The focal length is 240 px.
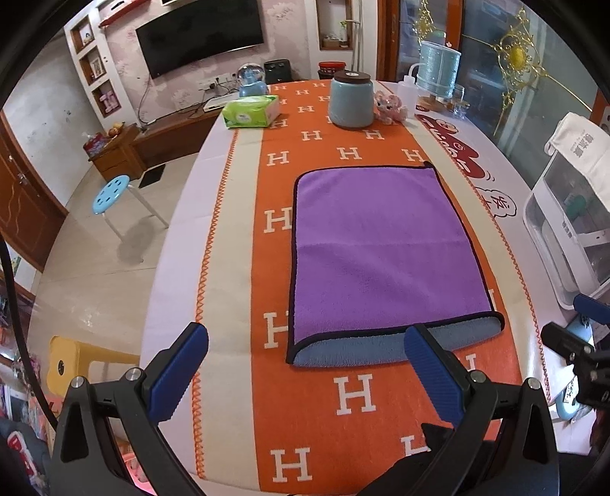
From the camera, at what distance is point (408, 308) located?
27.4 cm

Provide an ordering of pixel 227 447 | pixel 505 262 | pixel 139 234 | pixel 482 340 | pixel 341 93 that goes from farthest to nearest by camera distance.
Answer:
pixel 139 234 > pixel 341 93 > pixel 505 262 > pixel 482 340 > pixel 227 447

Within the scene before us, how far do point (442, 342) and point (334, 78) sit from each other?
56.4 centimetres

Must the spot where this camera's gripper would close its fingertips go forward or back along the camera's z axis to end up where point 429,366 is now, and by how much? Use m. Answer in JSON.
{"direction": "back", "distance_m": 0.049}

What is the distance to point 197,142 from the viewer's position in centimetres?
177.5

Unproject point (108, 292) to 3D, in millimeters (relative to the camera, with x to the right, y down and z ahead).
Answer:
(-1366, 235, 1210)

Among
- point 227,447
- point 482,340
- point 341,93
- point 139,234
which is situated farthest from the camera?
point 139,234

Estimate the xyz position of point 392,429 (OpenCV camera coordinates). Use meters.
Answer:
(0.101, 0.194, 0.202)

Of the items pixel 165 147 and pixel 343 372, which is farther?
pixel 165 147

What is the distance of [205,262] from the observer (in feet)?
1.11

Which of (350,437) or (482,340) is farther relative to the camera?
(482,340)

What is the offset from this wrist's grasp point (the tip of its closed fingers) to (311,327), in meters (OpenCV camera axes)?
(0.009, 0.047, 0.141)

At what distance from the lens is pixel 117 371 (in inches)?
36.13

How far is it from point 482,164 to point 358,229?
0.43 m

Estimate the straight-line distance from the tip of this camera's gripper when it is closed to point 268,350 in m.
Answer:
0.16

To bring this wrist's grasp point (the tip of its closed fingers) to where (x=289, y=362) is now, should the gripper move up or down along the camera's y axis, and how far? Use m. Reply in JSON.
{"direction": "down", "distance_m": 0.079}

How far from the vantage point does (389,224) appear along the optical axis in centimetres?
34.4

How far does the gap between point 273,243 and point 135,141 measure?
2.28m

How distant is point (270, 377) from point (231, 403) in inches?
2.35

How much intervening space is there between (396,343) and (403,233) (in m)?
0.17

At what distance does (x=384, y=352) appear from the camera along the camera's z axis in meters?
0.24

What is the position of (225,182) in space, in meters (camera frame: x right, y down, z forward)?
(-0.158, -0.154, 0.435)

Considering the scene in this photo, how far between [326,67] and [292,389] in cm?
193.8

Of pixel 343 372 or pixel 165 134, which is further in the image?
pixel 165 134

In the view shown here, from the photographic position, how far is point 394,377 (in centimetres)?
23.5

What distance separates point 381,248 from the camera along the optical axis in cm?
32.3

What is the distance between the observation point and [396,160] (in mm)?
436
